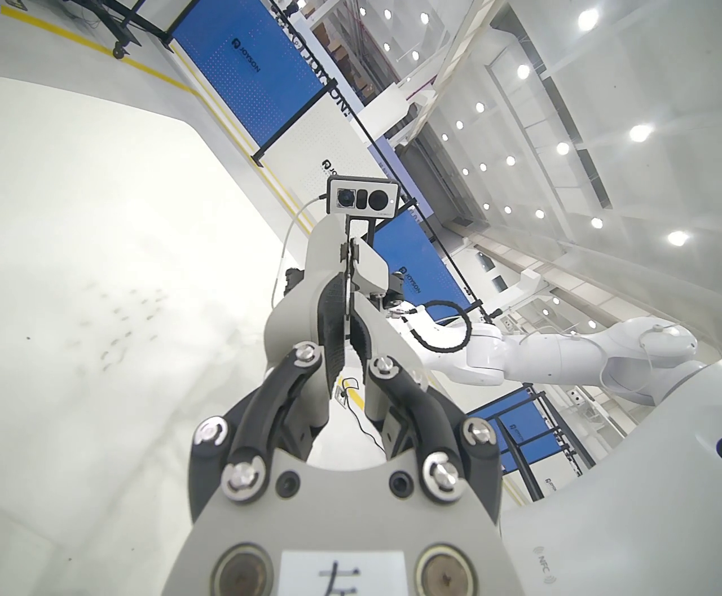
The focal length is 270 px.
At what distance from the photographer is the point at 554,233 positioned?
218.30 inches

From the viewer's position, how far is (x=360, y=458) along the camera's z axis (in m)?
1.599

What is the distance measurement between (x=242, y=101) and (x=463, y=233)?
5749 millimetres

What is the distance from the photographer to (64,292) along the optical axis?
20.6cm

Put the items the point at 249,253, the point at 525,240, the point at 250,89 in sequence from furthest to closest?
the point at 525,240 → the point at 250,89 → the point at 249,253

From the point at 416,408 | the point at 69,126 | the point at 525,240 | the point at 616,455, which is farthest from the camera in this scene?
the point at 525,240

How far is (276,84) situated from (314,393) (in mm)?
3357

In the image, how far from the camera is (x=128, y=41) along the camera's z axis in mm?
1671

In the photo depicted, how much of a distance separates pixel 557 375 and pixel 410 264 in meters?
2.702

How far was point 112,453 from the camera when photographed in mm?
184

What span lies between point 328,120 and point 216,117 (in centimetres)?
113.7

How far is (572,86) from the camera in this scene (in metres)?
3.346

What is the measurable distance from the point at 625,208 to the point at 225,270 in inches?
224.10

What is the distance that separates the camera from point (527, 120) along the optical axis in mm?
4361

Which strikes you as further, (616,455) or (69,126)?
(616,455)

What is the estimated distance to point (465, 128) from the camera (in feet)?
18.832

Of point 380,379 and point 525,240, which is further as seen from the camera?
point 525,240

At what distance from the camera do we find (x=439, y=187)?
6742 mm

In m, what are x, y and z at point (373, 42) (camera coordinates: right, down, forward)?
(0.452, -5.176, 5.183)

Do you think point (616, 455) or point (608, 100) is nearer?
point (616, 455)

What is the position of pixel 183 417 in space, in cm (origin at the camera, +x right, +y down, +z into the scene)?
(-15.6, 11.1, 24.3)

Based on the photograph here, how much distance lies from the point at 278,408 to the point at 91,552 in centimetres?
20.0

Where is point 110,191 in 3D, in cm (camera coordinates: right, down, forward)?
(-27.9, -12.4, 29.5)
